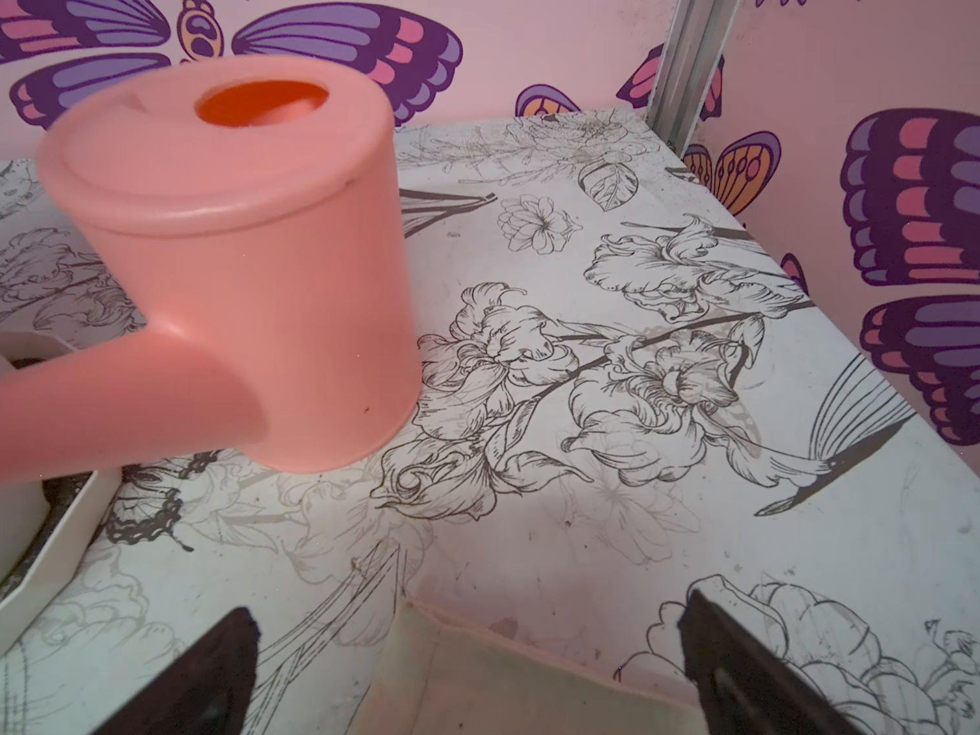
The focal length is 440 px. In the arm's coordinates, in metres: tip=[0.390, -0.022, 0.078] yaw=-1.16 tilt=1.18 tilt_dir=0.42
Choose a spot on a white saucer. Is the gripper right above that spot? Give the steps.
White saucer: at (60, 534)
Spot straight below the gripper: (468, 684)
Gap right in the picture: about -0.146 m
Gap up in the picture: about 0.042 m
Picture right, in the arm's axes = (cos(yaw), sin(yaw)) = (cos(-1.16), sin(-1.16)) = (0.399, -0.917)
Picture up, in the arm's axes = (-sin(yaw), cos(yaw)) = (0.917, 0.399)
Move = gap right * picture right + gap up * picture up = -0.146 * (0.399, -0.917) + 0.042 * (0.917, 0.399) = (-0.020, 0.151) m
Goal = tip + move = (0.390, -0.022) + (-0.020, 0.151) = (0.370, 0.129) m
Distance to move = sqrt((-0.020)^2 + 0.151^2) = 0.152 m
Lined up (within 0.02 m)? 0.152 >= 0.02, so no
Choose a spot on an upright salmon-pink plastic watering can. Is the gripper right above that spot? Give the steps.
Upright salmon-pink plastic watering can: at (235, 284)
Spot straight below the gripper: (468, 684)
Gap right in the picture: about -0.060 m
Gap up in the picture: about 0.071 m
Picture right, in the arm's axes = (cos(yaw), sin(yaw)) = (cos(-1.16), sin(-1.16)) = (0.399, -0.917)
Picture up, in the arm's axes = (-sin(yaw), cos(yaw)) = (0.917, 0.399)
Move = gap right * picture right + gap up * picture up = -0.060 * (0.399, -0.917) + 0.071 * (0.917, 0.399) = (0.041, 0.083) m
Goal = tip + move = (0.390, -0.022) + (0.041, 0.083) = (0.431, 0.061) m
Distance to move = sqrt(0.041^2 + 0.083^2) = 0.093 m
Lined up (within 0.02 m)? 0.093 >= 0.02, so no
